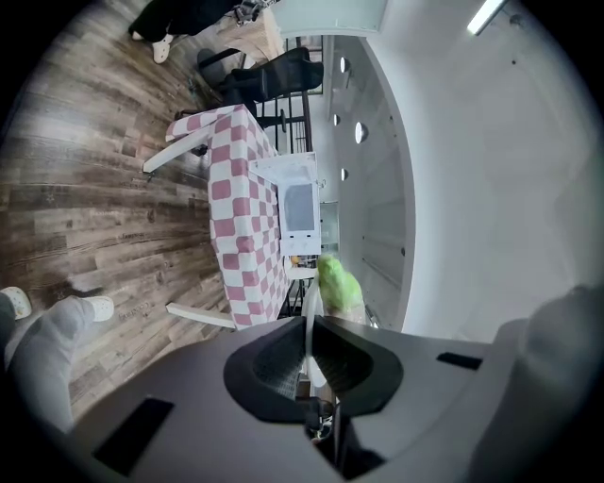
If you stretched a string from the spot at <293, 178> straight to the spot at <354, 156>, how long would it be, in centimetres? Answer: It comes to 561.7 centimetres.
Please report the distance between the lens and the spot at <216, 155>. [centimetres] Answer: The camera is 44.0 centimetres from the spot at <216, 155>.
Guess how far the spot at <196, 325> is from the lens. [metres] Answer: Close to 0.905 metres.
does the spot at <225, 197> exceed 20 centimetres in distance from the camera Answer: yes
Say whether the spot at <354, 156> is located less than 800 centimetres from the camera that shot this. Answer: yes
